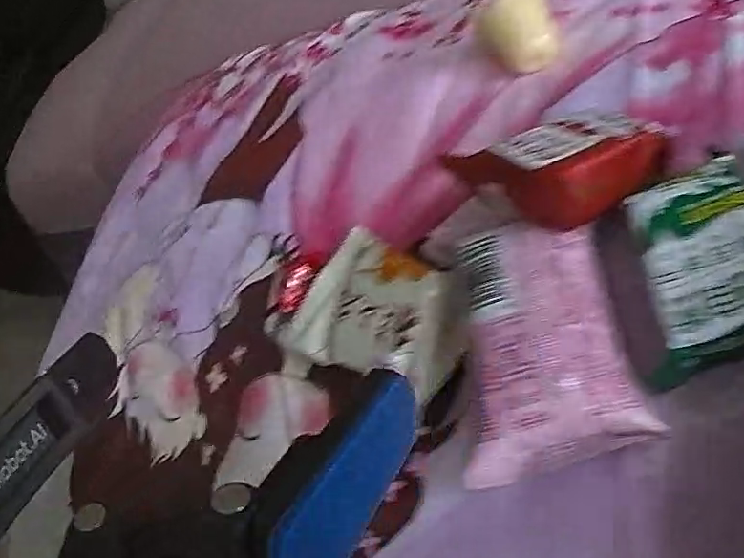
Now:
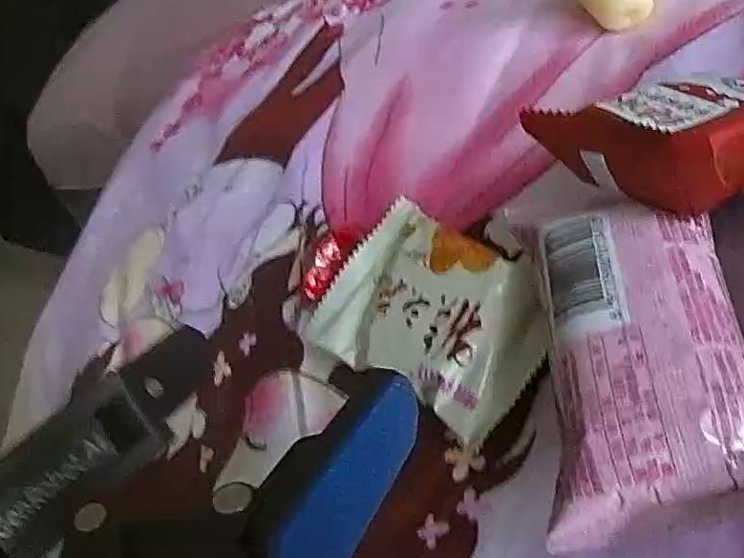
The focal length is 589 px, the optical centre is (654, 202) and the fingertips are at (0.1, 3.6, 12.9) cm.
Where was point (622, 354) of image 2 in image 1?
[508, 335]
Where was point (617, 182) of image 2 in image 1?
[514, 205]
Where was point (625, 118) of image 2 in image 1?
[506, 158]
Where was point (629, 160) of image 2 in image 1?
[519, 188]
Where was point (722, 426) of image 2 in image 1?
[584, 386]
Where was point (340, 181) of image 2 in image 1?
[307, 214]
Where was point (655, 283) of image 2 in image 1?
[536, 281]
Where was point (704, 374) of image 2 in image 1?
[570, 347]
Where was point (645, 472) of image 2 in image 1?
[525, 421]
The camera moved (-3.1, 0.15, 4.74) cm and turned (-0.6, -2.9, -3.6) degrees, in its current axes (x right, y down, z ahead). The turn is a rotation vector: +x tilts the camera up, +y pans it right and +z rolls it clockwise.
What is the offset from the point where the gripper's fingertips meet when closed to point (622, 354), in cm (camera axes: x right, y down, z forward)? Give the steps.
Same point in image 1: (508, 335)
Lens distortion: too large to triangulate
Estimated depth ≈ 13.5 cm
Right of the camera = (x - centre x) · depth / focal length = (622 - 654) · 13.5 / 589 = -0.7 cm
Down from the camera = (y - centre y) · depth / focal length = (354 - 202) · 13.5 / 589 = 3.5 cm
From the fingertips = (right, down, depth) - fingertips = (-0.7, 3.5, 13.5) - (0.1, 3.6, 12.9) = (-0.8, -0.1, 0.6) cm
Is that point where the fingertips would close? maybe
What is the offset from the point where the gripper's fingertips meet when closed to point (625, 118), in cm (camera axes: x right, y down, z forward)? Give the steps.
Same point in image 1: (506, 158)
Lens distortion: small
Corrected for the turn = (506, 158) rotated by (0.6, 2.9, 3.6) degrees = (540, 144)
Parallax in x = 540 - 625 = -85 px
Pixels from centre = 540 - 654 = -114 px
Depth = (focal length · move right - pixels from centre · move ahead) / parallax = (589 · (-3.1) - (-114) · 4.74) / (-85) = (-1825.9 - (-540.36)) / (-85) = -1285.54 / (-85) = 15.1 cm
Right of the camera = (x - centre x) · depth / focal length = (625 - 654) · 15.1 / 589 = -0.7 cm
Down from the camera = (y - centre y) · depth / focal length = (118 - 202) · 15.1 / 589 = -2.2 cm
From the fingertips = (right, down, depth) - fingertips = (-0.7, -2.2, 15.1) - (0.1, 3.6, 12.9) = (-0.8, -5.8, 2.2) cm
Is that point where the fingertips would close? no
